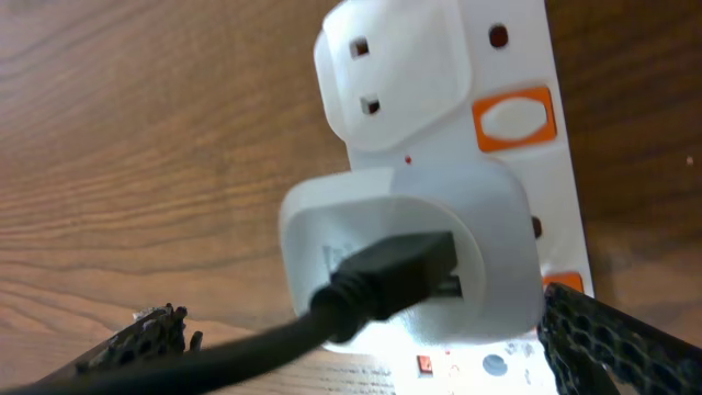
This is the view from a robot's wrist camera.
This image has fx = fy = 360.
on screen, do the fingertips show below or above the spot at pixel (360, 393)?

above

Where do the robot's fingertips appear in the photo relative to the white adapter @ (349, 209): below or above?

below

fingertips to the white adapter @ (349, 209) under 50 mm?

yes

